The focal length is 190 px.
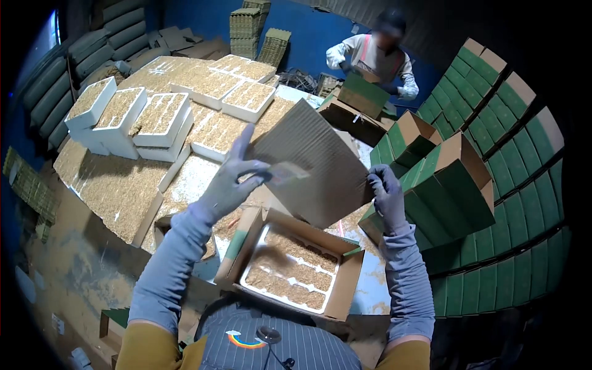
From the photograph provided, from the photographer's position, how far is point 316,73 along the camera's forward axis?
8.454 ft

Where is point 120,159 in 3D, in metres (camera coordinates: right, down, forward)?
(-0.731, -0.100, 0.577)

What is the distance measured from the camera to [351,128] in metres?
0.948

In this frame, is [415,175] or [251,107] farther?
[251,107]

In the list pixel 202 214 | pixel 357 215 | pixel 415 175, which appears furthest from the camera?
pixel 357 215

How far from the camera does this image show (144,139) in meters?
0.534

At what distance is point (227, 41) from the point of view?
236.1cm

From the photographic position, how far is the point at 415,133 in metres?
0.650

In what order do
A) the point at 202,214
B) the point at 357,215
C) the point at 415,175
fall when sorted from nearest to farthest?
the point at 202,214, the point at 415,175, the point at 357,215

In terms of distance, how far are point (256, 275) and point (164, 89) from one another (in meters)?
1.114

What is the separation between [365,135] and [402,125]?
234 mm

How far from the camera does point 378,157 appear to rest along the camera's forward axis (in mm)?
911

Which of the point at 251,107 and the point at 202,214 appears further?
the point at 251,107

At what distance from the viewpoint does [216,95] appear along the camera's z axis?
792 mm

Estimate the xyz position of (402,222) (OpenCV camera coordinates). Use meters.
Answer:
(0.213, 0.075, 0.299)

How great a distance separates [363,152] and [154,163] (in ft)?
3.433

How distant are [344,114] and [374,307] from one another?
93.5 cm

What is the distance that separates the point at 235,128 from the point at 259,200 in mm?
344

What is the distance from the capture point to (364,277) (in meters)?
0.672

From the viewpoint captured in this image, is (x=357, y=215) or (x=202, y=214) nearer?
(x=202, y=214)

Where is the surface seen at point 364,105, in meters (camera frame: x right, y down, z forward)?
(0.418, -0.421, 0.917)

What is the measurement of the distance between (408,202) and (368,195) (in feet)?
0.888

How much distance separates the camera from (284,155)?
0.346 meters
